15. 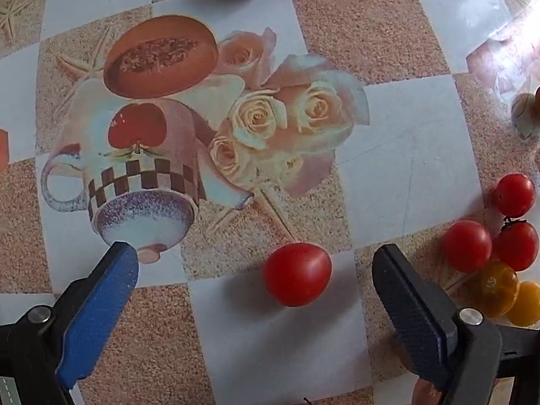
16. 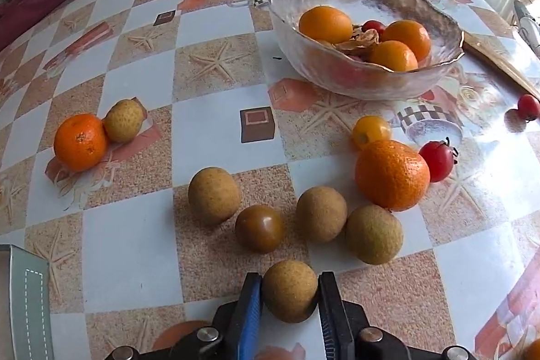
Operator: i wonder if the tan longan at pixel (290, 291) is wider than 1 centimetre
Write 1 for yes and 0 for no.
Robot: 1
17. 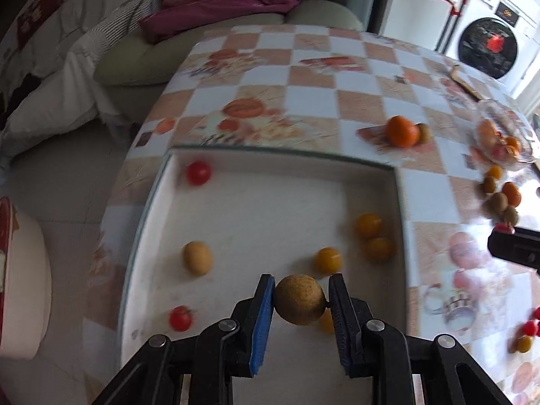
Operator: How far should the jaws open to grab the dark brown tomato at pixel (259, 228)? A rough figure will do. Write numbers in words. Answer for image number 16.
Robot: two centimetres
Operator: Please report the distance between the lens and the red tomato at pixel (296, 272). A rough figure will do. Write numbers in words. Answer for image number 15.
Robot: ten centimetres
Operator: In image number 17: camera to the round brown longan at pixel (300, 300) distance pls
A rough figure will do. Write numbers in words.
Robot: ten centimetres
